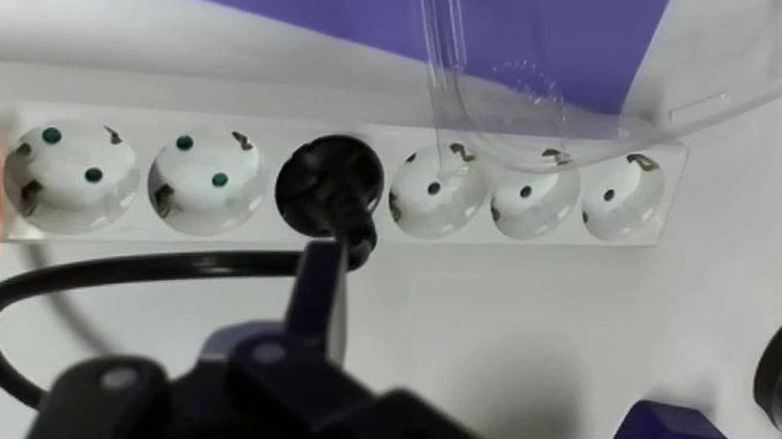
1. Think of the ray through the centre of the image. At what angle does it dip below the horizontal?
about 57°
